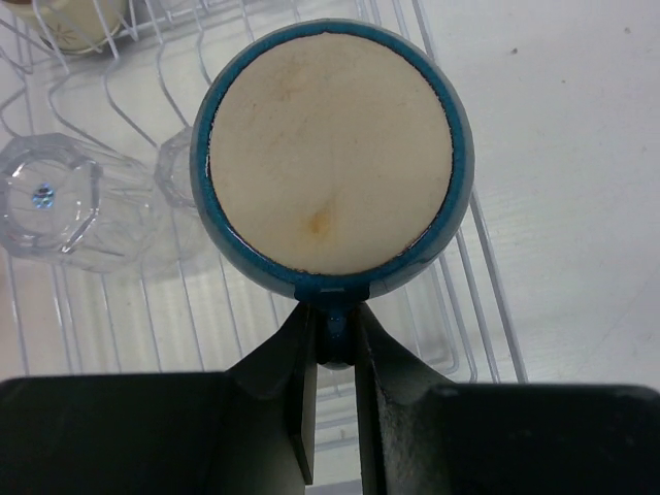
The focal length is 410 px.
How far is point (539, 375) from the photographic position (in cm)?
26.8

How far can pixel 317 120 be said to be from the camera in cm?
10.1

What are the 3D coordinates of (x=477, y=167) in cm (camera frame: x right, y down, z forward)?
(9.8, -6.1, 28.5)

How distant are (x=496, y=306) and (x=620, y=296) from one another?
0.08m

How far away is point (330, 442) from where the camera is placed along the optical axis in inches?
11.19

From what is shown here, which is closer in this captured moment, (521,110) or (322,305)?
(322,305)

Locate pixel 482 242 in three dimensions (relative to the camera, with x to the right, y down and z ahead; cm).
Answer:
(9.9, -0.8, 28.0)

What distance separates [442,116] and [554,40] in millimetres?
252

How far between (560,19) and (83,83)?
14.83 inches

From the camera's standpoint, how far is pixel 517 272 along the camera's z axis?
0.28 m

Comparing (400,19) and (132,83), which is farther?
(132,83)

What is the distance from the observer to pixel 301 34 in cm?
10.2

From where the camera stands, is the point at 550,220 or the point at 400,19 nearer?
the point at 550,220

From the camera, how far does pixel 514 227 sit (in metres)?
0.28

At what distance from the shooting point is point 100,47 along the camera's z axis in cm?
31.5

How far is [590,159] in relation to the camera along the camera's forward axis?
27.5cm

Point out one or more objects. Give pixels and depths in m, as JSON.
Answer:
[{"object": "blue mug", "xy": [330, 155], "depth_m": 0.101}, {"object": "dish rack", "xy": [485, 268], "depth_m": 0.279}]

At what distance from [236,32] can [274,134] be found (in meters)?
0.27
